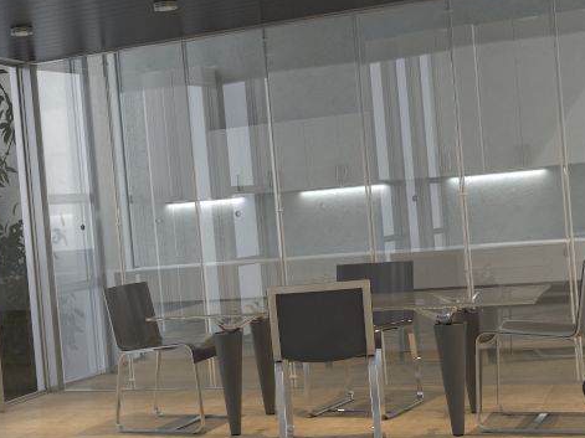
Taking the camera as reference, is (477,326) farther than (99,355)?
No

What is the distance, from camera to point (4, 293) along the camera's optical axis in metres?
8.38

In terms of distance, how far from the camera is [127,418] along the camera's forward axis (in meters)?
7.38

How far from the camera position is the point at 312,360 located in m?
5.90

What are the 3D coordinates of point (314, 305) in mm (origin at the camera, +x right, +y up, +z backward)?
(114, -457, -5829)

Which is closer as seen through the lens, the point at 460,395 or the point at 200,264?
the point at 460,395

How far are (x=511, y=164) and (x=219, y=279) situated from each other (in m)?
2.30

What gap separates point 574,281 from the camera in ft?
25.0

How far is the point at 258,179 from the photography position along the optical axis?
8.22 meters

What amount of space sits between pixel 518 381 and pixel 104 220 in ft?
10.9

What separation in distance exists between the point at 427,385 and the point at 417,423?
134 centimetres

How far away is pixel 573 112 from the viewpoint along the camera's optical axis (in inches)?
299

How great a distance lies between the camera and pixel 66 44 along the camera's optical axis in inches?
319

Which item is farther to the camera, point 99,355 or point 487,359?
point 99,355

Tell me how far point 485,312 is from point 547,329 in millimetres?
1297

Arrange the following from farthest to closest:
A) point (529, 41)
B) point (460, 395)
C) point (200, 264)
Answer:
1. point (200, 264)
2. point (529, 41)
3. point (460, 395)

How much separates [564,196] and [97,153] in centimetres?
351

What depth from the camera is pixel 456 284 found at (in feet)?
25.6

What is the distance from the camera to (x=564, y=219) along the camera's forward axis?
25.0 ft

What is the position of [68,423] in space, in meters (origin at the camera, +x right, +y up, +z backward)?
(-1.51, -1.39, -7.33)

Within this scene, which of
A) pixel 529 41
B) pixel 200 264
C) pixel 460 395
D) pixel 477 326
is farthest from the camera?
pixel 200 264

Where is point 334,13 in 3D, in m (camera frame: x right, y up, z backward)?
(0.29, 1.47, -8.01)

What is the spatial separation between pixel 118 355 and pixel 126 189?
52.1 inches
